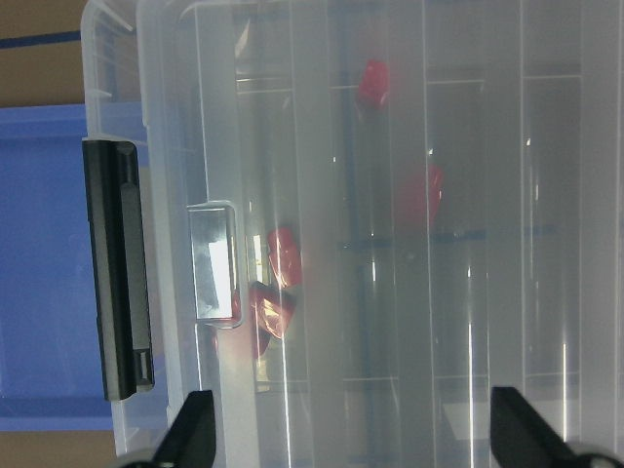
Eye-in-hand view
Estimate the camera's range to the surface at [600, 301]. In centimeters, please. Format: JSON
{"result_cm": 28.7}
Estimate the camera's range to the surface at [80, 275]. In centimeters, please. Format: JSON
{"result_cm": 47.5}
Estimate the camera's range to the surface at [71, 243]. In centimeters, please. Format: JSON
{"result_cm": 47.2}
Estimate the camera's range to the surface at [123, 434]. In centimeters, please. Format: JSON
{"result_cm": 31.2}
